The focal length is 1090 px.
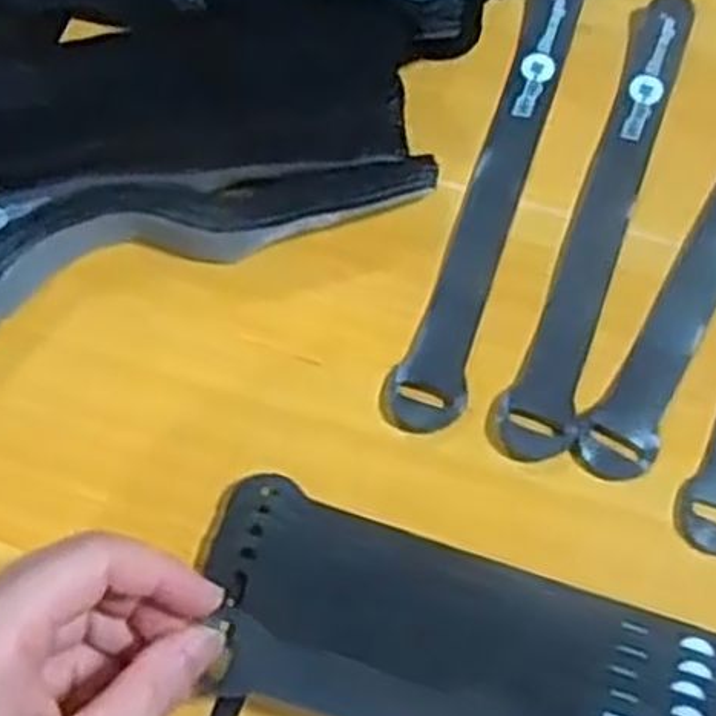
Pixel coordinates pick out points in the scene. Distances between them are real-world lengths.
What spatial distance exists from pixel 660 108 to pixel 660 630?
0.20 metres

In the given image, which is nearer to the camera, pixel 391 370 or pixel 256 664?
pixel 256 664

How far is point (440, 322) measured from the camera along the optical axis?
1.322 ft

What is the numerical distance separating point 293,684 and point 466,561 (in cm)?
7.1

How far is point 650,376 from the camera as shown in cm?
39.3

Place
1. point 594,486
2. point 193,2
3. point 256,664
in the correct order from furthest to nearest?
1. point 193,2
2. point 594,486
3. point 256,664

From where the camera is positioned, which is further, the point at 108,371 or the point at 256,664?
the point at 108,371

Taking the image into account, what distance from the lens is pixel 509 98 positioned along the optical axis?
43.9cm

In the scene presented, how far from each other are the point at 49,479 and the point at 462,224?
17.8cm

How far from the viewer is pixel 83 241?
40.6 centimetres

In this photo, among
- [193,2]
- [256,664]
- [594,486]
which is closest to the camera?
[256,664]

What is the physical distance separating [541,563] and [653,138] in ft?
0.58

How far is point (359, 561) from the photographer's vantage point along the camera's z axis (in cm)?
36.9

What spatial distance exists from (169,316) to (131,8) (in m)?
0.13

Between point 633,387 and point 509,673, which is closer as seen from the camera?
point 509,673

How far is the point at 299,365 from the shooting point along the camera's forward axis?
0.40 metres

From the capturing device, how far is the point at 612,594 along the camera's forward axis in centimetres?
36.5

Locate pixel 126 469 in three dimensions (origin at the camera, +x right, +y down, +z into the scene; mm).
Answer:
(-81, 39, 390)

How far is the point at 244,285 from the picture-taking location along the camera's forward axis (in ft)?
1.36

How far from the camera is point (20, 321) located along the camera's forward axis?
0.41 meters

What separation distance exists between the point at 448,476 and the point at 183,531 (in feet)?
0.30

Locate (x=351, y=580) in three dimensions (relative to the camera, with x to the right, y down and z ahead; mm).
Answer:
(-2, 72, 366)

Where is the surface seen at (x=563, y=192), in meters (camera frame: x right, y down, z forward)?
(0.081, -0.065, 0.422)
